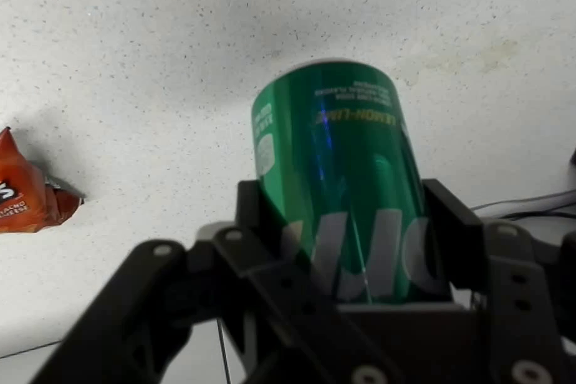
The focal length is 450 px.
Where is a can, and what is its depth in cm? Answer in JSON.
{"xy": [339, 135], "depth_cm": 14.0}
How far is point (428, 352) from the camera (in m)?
0.084
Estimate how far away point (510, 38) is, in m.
0.456
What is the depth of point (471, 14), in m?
0.424
